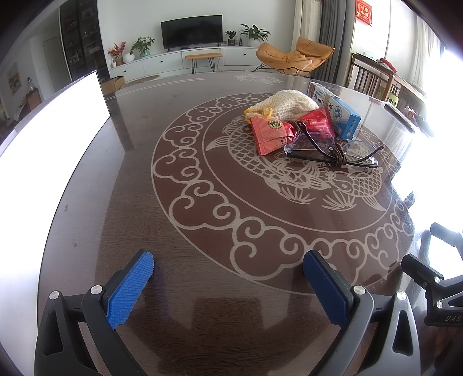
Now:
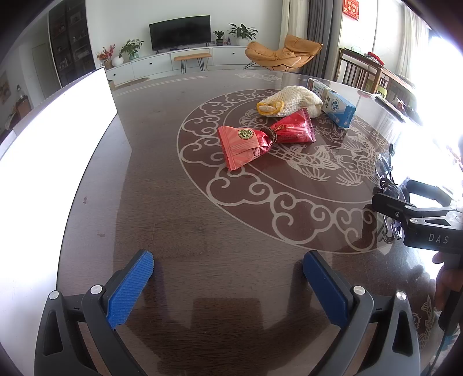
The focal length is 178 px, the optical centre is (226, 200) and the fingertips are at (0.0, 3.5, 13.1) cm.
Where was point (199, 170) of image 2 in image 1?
[167, 187]
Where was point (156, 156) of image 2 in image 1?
[131, 168]
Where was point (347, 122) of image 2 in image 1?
[351, 133]
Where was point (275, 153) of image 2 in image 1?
[253, 169]
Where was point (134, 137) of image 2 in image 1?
[118, 144]
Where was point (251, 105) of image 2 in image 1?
[241, 111]
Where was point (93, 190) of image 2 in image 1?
[74, 198]
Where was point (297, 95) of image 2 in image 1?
[289, 100]
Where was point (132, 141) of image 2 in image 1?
[115, 149]
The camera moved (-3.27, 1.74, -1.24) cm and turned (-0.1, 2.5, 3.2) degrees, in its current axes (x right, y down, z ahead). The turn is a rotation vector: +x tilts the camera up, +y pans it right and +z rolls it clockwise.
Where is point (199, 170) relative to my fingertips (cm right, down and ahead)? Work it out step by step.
Same point in image 1: (167, 187)
Lens distortion: small
With the camera's turn undone = (167, 187) rotated by (0.1, -2.5, -3.2) degrees = (158, 190)
Parallax in x = 158 − 199 = -41 px
Pixels from centre = 158 − 226 = -68 px
Depth = (focal length × move right − pixels from centre × move ahead) ÷ parallax = (178 × (-3.27) − (-68) × (-1.24)) ÷ (-41) = (-582.06 − 84.32) ÷ (-41) = -666.38 ÷ (-41) = 16.3 cm
Right of the camera = (x − centre x) × depth ÷ focal length = (199 − 226) × 16.3 ÷ 178 = -2.5 cm
Down from the camera = (y − centre y) × depth ÷ focal length = (170 − 200) × 16.3 ÷ 178 = -2.7 cm
From the fingertips = (right, down, depth) − fingertips = (-2.5, -2.7, 16.3) − (0.0, 3.5, 13.1) = (-2.5, -6.2, 3.2) cm
Between the fingers? no
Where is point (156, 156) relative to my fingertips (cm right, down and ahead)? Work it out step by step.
Same point in image 1: (131, 168)
Lens distortion: too large to triangulate
Estimated depth ≈ 16.7 cm
Right of the camera ≈ -7.2 cm
Down from the camera ≈ -4.5 cm
From the fingertips = (right, down, depth) − fingertips = (-7.2, -4.5, 16.7) − (0.0, 3.5, 13.1) = (-7.2, -8.0, 3.6) cm
Between the fingers? no
